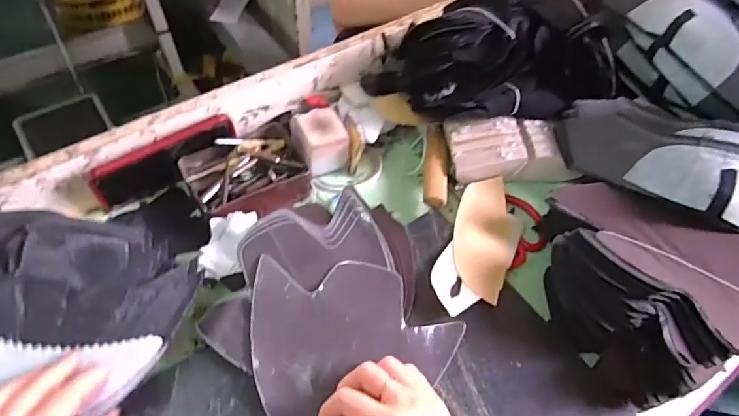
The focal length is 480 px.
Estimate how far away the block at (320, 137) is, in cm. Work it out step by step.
Endpoints: (312, 109), (331, 173)
Physical size ≈ 7.9 cm
Size in the image = √((331 − 312)² + (173 − 109)²) = 67 px
Depth = focal length × physical size / size in the image = 480 × 7.9 / 67 = 56.6 cm
